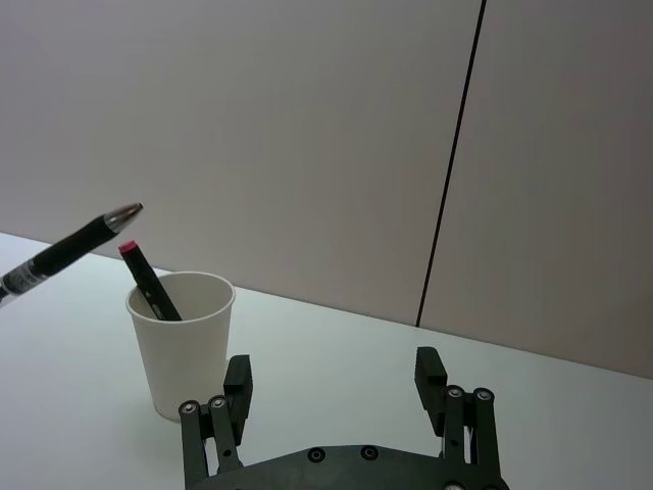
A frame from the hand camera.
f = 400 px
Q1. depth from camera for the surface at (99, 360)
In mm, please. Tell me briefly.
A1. The z-distance from the camera to the surface at (99, 360) is 418 mm.

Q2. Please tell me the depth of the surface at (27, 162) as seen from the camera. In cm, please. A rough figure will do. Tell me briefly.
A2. From the viewpoint of this photo, the surface at (27, 162) is 61 cm away.

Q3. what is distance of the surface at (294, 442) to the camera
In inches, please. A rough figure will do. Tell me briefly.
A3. The surface at (294, 442) has a depth from the camera of 14 in.

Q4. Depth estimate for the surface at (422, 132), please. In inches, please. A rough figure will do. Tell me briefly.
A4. The depth of the surface at (422, 132) is 17 in.

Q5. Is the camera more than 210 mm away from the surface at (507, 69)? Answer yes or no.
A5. yes

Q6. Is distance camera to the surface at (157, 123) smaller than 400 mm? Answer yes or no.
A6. no

